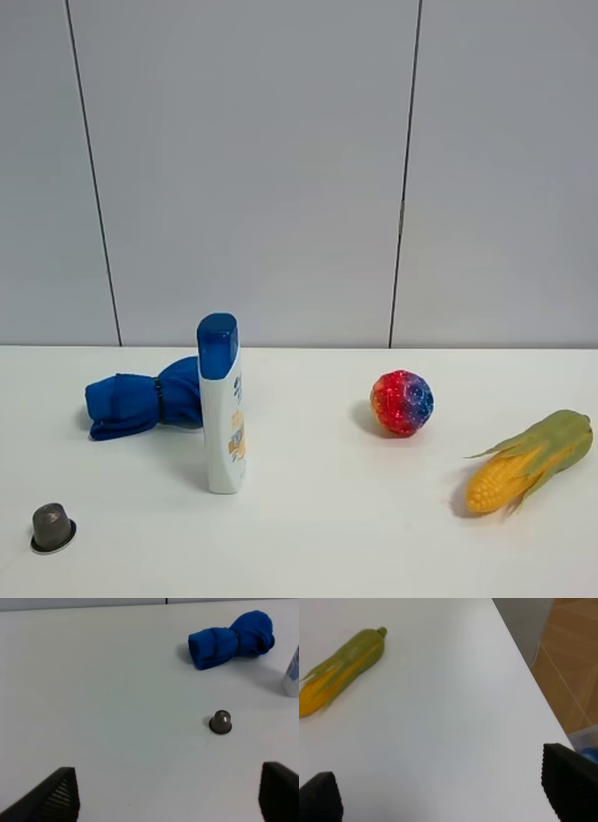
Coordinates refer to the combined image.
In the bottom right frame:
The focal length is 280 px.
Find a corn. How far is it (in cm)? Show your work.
Location: (338, 673)
Edge pixels: (329, 658), (351, 682)
Apparent size = √((351 - 329)² + (682 - 658)²) = 33 px
Physical size ≈ 4.9 cm
Depth = focal length × physical size / apparent size = 280 × 4.9 / 33 = 41.6 cm
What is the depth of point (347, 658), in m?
0.430
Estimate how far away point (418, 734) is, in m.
0.403
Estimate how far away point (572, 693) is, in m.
1.575
